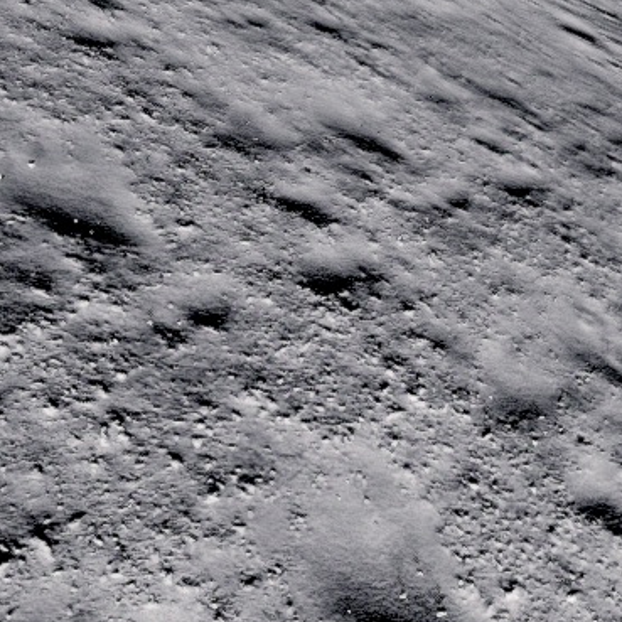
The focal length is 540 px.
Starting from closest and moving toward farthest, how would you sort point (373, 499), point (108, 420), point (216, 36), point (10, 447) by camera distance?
point (10, 447)
point (108, 420)
point (373, 499)
point (216, 36)

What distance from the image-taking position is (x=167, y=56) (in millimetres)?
6977

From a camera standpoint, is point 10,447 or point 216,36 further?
point 216,36

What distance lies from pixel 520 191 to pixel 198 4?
532 centimetres

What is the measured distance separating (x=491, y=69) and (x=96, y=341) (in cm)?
971

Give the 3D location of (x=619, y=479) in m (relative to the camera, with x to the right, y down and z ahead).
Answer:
(2.94, 1.64, 5.14)

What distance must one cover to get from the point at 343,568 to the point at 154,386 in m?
1.87

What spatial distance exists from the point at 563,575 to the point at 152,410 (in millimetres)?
3486

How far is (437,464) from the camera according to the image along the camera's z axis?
14.5ft

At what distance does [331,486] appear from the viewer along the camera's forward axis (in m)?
3.90

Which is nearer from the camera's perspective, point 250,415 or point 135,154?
point 250,415

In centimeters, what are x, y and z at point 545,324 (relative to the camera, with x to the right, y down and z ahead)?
(264, 20, 625)

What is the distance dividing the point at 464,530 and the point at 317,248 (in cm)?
301

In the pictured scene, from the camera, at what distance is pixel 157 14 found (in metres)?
7.56

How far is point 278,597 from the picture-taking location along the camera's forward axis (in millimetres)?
3248

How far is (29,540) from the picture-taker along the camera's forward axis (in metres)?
2.92

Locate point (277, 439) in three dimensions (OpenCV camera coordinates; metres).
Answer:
(-0.26, 0.99, 3.99)

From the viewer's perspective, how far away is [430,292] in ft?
19.2

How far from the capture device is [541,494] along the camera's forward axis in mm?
4645

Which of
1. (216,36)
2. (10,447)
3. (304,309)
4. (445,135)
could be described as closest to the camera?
(10,447)

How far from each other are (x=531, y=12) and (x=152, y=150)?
12.6 metres

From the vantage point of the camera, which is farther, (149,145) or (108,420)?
(149,145)

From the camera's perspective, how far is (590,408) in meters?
5.64
